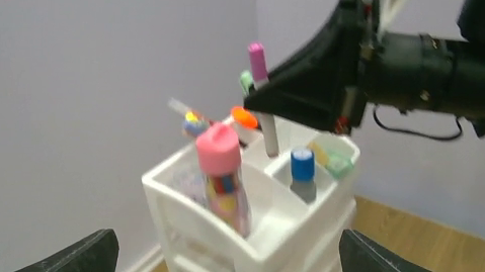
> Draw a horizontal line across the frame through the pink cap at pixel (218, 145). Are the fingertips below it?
Yes.
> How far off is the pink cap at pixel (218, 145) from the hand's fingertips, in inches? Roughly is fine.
9 in.
